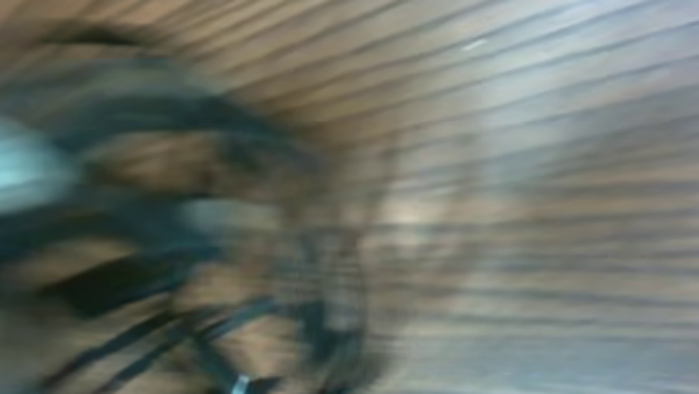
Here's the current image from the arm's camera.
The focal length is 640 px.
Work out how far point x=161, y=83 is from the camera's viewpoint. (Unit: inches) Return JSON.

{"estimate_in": 10.1}

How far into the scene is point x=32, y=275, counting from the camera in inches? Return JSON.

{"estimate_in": 11.7}

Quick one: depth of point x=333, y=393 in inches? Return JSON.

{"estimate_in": 9.7}

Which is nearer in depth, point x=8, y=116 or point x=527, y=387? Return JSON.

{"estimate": "point x=527, y=387"}

